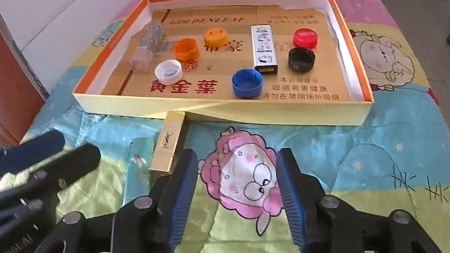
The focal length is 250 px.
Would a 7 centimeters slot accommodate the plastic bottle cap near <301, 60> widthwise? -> Yes
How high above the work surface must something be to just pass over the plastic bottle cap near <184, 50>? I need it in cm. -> 1.5 centimeters
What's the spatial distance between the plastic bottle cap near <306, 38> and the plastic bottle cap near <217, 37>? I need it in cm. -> 10.8 centimeters
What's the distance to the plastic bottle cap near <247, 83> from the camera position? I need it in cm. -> 25.0 centimeters
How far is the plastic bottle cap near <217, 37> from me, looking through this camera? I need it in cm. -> 29.4 centimeters
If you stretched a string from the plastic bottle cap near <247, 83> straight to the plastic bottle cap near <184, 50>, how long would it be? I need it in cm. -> 9.8 centimeters
